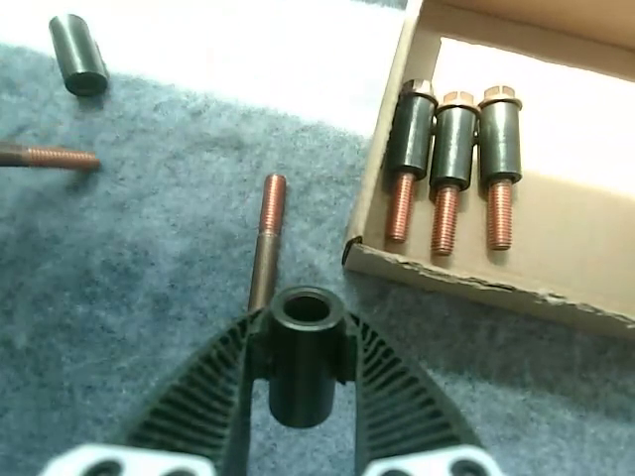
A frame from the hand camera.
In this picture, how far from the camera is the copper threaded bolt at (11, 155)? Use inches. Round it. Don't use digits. seven inches
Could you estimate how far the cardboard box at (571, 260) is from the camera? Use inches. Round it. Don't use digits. eight inches
